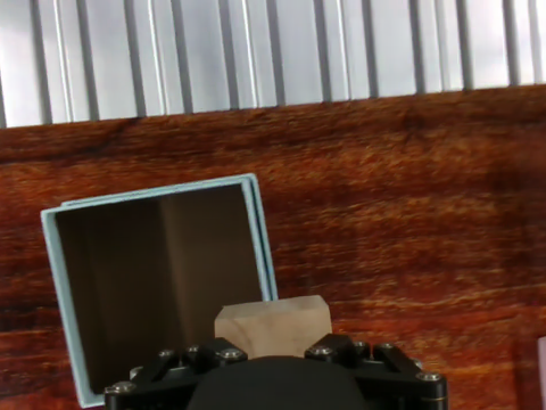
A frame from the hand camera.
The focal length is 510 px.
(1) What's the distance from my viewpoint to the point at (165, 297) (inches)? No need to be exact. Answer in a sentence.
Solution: The camera is separated from the point at (165, 297) by 17 inches.
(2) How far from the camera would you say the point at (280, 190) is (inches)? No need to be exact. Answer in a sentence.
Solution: From the viewpoint of this photo, the point at (280, 190) is 18 inches away.
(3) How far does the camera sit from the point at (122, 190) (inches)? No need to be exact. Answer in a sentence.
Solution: The point at (122, 190) is at a depth of 18 inches.
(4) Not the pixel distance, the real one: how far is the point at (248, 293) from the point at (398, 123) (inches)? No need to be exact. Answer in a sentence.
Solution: The point at (398, 123) lies at a distance from the point at (248, 293) of about 8 inches.
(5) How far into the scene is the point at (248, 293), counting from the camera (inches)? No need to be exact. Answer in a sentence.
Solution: The camera sees the point at (248, 293) at a depth of 17 inches.
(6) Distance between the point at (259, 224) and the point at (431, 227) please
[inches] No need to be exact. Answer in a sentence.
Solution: Between the point at (259, 224) and the point at (431, 227), the distance is 6 inches.
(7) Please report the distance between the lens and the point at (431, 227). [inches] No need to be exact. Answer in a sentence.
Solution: Looking through the camera, the point at (431, 227) is about 18 inches away.
